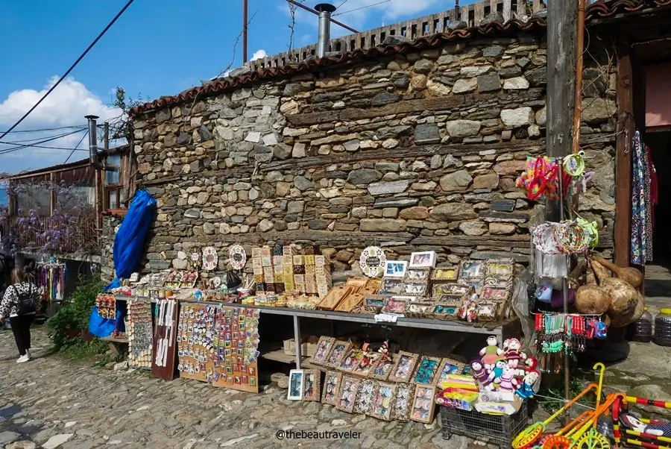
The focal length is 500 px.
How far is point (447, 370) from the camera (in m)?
4.50
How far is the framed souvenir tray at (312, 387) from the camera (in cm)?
523.4
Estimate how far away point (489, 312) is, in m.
4.23
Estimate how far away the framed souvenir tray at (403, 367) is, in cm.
472.5
